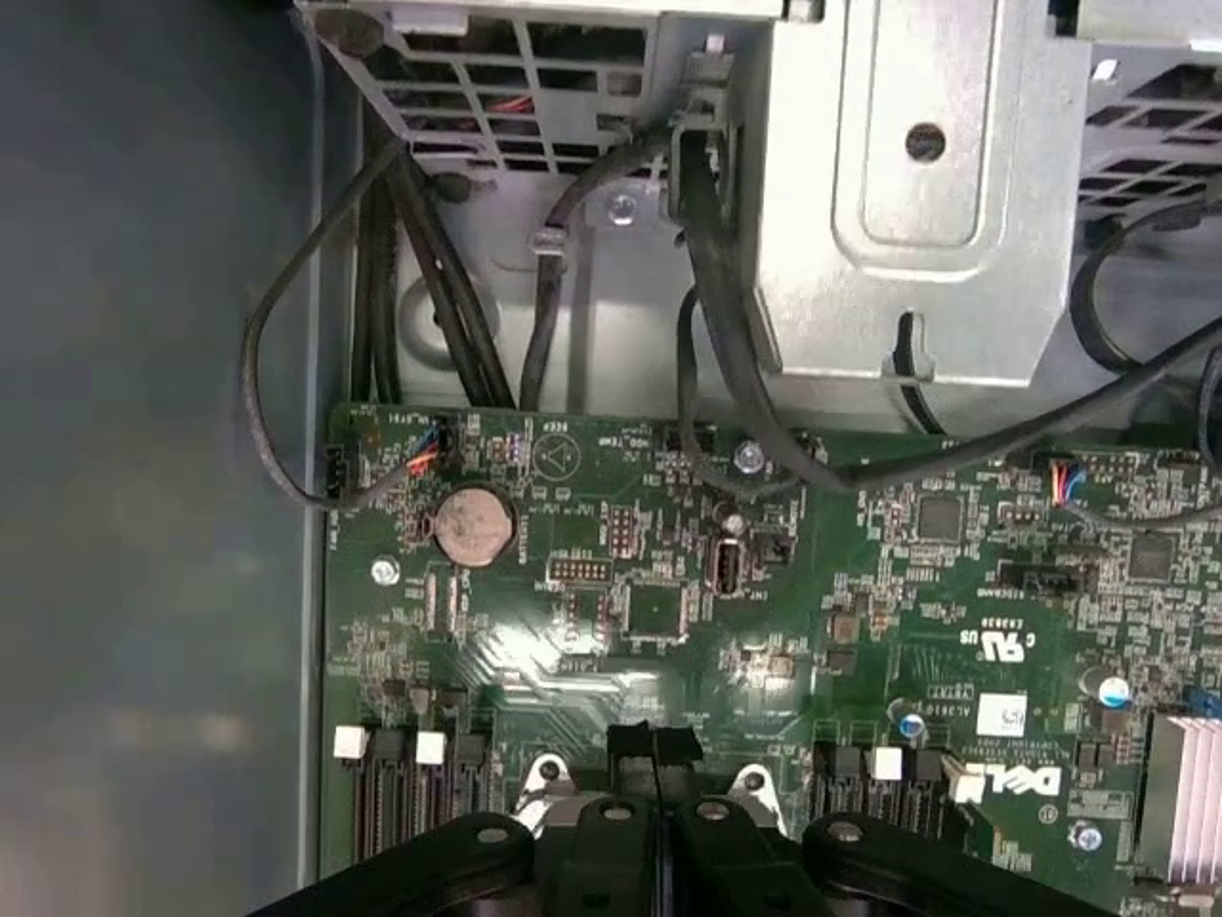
i need to know: does the grey perforated metal cage located at (917, 191) go farther from the camera or closer to the camera when it's moved to the round silver coin battery located at (474, 522)? farther
Which side of the round silver coin battery located at (474, 522) is the grey perforated metal cage located at (917, 191) on in the image, left or right? right
Which way, up or down in the image, would the round silver coin battery located at (474, 522) have to slide to end up at the grey perforated metal cage located at (917, 191)? up
Is the round silver coin battery located at (474, 522) skinnier than 40mm? yes
